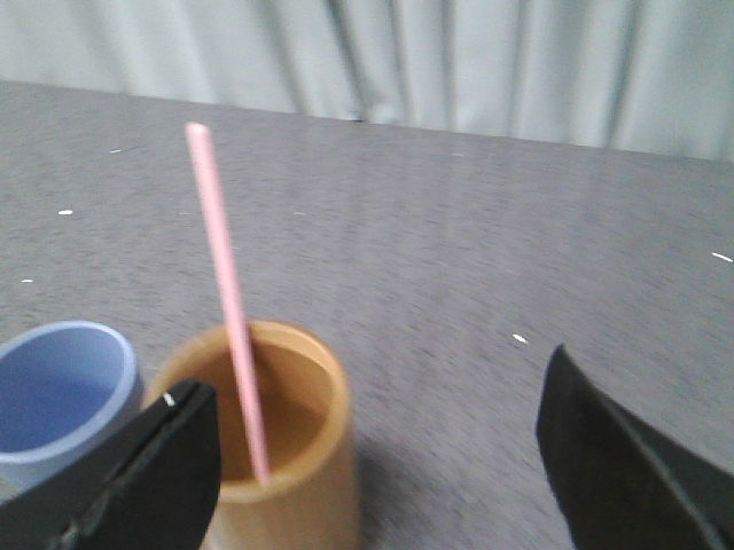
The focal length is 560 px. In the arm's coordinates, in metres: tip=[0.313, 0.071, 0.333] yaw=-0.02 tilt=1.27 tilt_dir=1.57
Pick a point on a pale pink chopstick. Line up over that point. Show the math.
Pale pink chopstick: pixel (197, 132)
Where the gripper would land: below the picture
Error right in the picture ≈ -0.075 m
Error up in the picture ≈ 0.153 m
Picture right, in the arm's axes = (cos(yaw), sin(yaw)) = (cos(-0.02), sin(-0.02)) = (1.000, -0.020)
Picture up, in the arm's axes = (-sin(yaw), cos(yaw)) = (0.020, 1.000)
Move = error right × picture right + error up × picture up = -0.075 × (1.000, -0.020) + 0.153 × (0.020, 1.000) = (-0.072, 0.154) m
Target = tip + move = (0.313, 0.071) + (-0.072, 0.154) = (0.241, 0.225) m
Length of the move = √((-0.072)² + 0.154²) = 0.170 m
Lined up already (within 0.02 m)? 0.170 ≥ 0.02, so no
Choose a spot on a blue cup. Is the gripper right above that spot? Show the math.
Blue cup: pixel (70, 378)
Where the gripper would land: below the picture
Error right in the picture ≈ -0.174 m
Error up in the picture ≈ 0.135 m
Picture right, in the arm's axes = (cos(yaw), sin(yaw)) = (cos(-0.02), sin(-0.02)) = (1.000, -0.020)
Picture up, in the arm's axes = (-sin(yaw), cos(yaw)) = (0.020, 1.000)
Move = error right × picture right + error up × picture up = -0.174 × (1.000, -0.020) + 0.135 × (0.020, 1.000) = (-0.171, 0.138) m
Target = tip + move = (0.313, 0.071) + (-0.171, 0.138) = (0.142, 0.209) m
Length of the move = √((-0.171)² + 0.138²) = 0.220 m
Lined up (within 0.02 m)? 0.220 ≥ 0.02, so no
